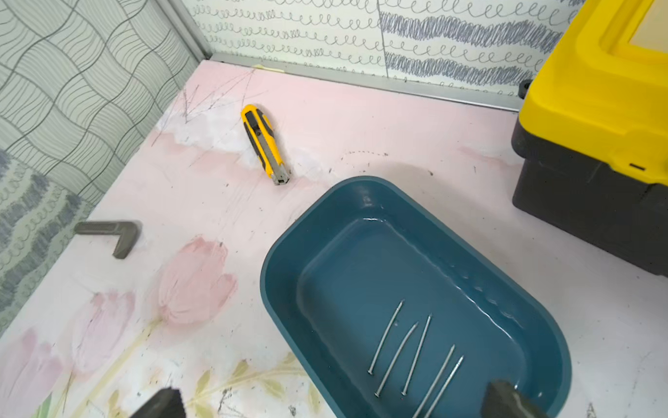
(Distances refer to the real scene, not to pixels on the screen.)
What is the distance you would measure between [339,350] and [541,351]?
0.174 meters

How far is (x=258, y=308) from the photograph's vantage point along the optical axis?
0.373m

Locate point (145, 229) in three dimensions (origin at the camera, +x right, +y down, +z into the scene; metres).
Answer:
(-0.272, 0.028, 0.470)

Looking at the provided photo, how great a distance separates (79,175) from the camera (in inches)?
20.96

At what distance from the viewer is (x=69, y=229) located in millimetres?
540

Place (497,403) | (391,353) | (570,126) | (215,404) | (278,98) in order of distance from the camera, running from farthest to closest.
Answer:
(278,98) → (215,404) → (391,353) → (570,126) → (497,403)

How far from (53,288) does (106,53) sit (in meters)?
0.345

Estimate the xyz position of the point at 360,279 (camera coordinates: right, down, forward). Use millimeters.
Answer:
(28, 71, 353)

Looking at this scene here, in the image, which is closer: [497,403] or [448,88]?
[497,403]

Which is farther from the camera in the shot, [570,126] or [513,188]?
[513,188]

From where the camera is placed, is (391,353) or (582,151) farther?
(391,353)

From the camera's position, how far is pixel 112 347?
398 mm

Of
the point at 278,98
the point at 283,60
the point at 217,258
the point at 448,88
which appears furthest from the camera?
the point at 283,60

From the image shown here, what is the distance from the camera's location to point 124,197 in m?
0.510

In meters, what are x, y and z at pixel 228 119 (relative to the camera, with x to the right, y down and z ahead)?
(-0.169, -0.133, 0.527)

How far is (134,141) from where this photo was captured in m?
0.598

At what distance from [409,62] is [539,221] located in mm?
259

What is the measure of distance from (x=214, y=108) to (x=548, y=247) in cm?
50.5

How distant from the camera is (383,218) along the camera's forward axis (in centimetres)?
37.3

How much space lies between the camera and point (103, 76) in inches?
20.80

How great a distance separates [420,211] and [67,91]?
54.2 centimetres

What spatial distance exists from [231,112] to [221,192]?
0.464 ft

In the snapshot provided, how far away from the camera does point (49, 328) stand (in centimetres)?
43.5
